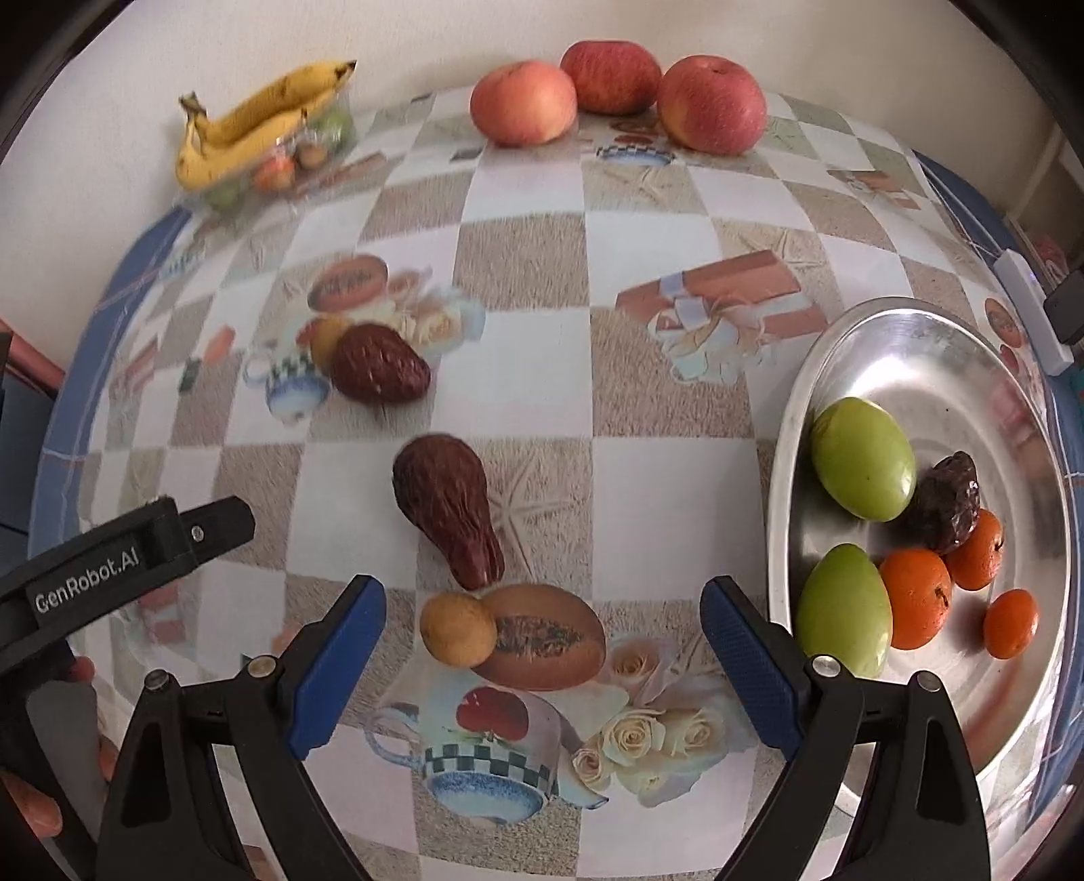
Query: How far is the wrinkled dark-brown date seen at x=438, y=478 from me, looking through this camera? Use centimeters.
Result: ~12.7 cm
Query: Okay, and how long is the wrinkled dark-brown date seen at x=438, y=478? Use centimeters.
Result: ~5.1 cm
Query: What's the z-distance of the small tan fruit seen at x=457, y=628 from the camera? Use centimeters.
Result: ~11.9 cm
